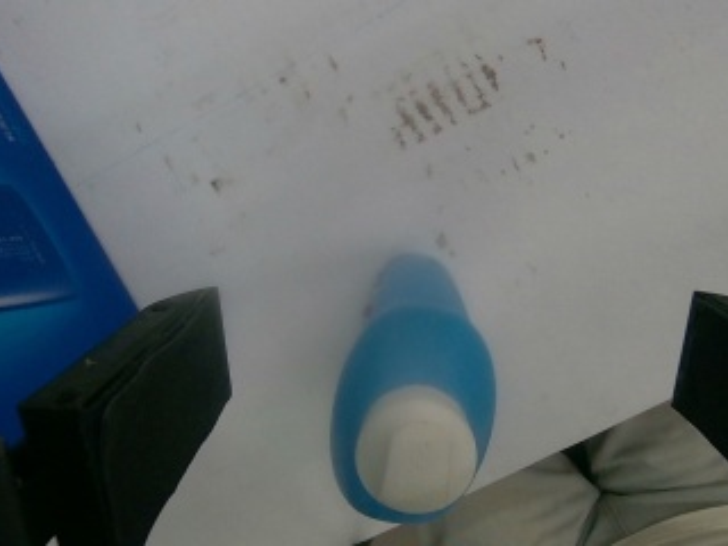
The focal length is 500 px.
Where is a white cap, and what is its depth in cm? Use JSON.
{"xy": [415, 442], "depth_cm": 12.8}
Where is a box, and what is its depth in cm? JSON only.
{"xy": [23, 296], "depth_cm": 23.3}
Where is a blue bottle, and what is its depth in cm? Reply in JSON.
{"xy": [415, 392], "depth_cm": 13.5}
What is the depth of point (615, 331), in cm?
31.6
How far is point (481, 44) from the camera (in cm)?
29.2
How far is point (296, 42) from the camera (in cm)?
29.2
